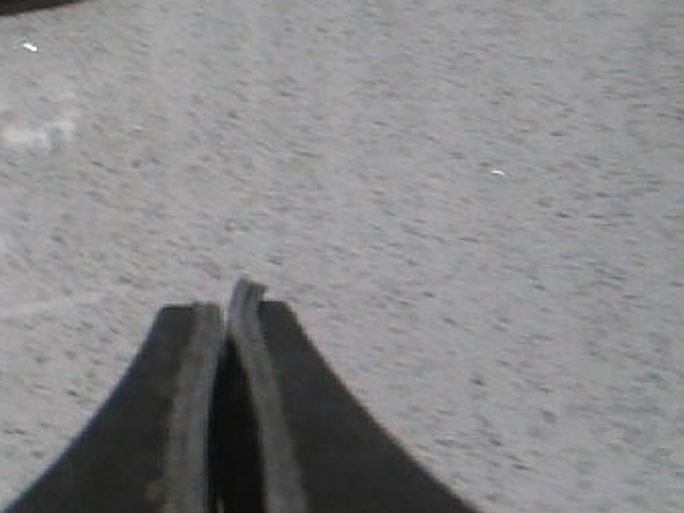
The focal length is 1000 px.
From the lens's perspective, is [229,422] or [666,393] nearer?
[229,422]

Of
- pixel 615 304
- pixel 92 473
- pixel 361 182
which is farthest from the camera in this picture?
pixel 361 182

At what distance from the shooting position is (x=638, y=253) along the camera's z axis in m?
0.32

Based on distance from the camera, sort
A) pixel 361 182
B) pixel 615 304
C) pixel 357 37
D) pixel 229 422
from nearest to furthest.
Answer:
pixel 229 422 → pixel 615 304 → pixel 361 182 → pixel 357 37

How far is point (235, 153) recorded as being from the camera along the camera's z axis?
354 millimetres

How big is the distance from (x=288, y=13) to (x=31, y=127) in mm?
126

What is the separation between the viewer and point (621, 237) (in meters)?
0.33

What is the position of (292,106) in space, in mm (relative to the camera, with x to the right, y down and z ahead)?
(-18, -56, 375)

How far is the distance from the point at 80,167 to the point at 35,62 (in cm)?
7.8

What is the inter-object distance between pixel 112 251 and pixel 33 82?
11.1 cm

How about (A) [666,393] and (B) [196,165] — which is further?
(B) [196,165]

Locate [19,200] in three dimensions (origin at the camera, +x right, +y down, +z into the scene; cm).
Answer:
(-11.1, -1.9, 33.5)

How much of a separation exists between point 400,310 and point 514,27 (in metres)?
0.17

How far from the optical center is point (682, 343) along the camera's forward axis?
0.29 metres

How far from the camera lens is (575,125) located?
0.37m

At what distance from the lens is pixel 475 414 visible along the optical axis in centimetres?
27.5

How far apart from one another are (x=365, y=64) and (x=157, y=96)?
8.4 cm

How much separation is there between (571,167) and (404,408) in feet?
0.39

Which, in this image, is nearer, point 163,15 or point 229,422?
point 229,422

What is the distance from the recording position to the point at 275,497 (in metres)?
0.08

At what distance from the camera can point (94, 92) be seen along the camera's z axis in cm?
38.3

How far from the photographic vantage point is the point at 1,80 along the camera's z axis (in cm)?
38.9

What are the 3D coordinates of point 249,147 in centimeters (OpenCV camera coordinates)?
(-3.3, -3.9, 35.6)
